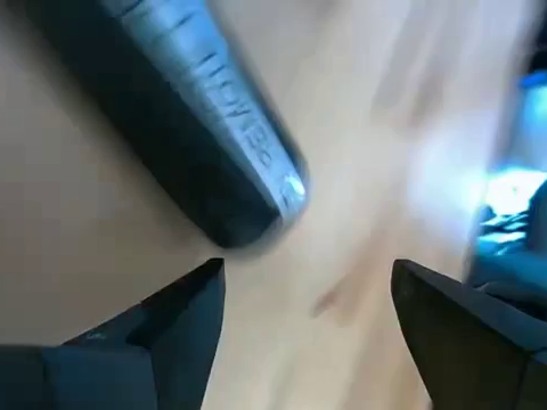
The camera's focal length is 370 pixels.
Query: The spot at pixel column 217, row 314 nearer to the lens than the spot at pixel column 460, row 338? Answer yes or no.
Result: no
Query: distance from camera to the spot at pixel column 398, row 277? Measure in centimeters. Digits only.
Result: 10.0
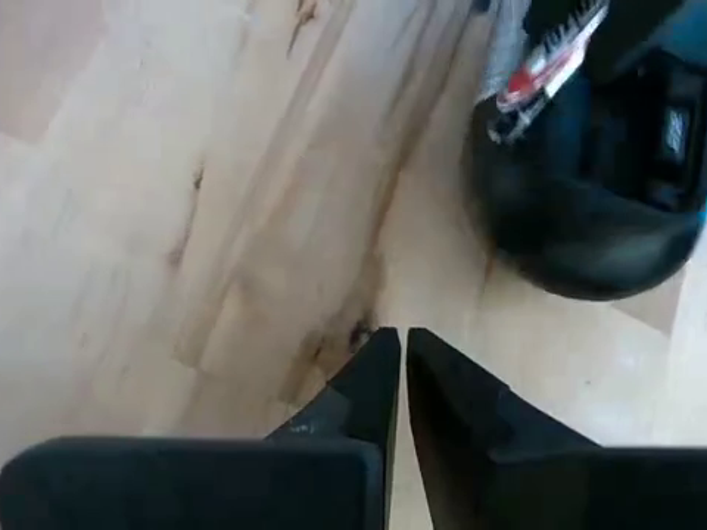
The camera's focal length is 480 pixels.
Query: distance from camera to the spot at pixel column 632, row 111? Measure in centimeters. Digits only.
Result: 11.2
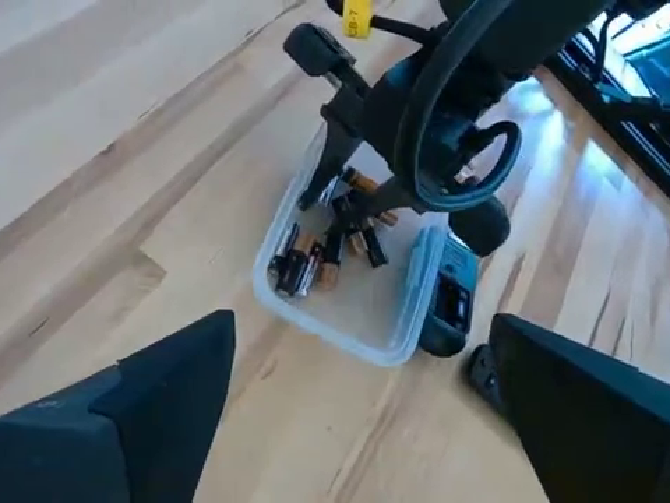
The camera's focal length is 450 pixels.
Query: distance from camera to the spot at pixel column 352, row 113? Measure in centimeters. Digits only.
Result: 27.6
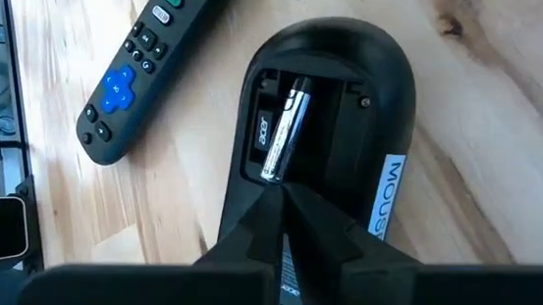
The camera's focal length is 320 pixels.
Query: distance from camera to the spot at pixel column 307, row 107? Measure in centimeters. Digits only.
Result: 10.4
